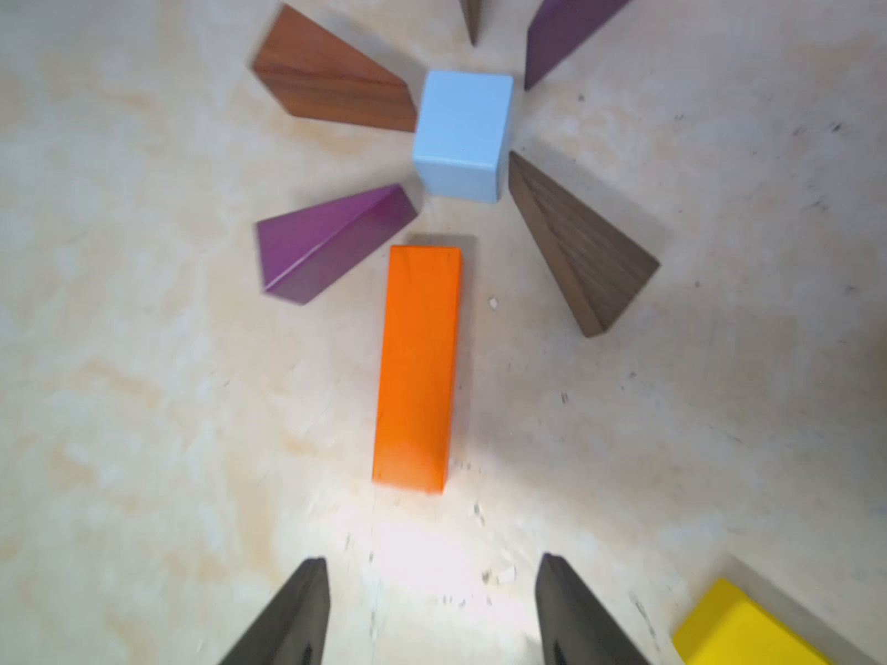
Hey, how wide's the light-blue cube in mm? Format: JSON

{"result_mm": 31}

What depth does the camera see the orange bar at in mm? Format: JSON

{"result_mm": 136}

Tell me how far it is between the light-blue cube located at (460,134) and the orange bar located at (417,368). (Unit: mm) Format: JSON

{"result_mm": 75}

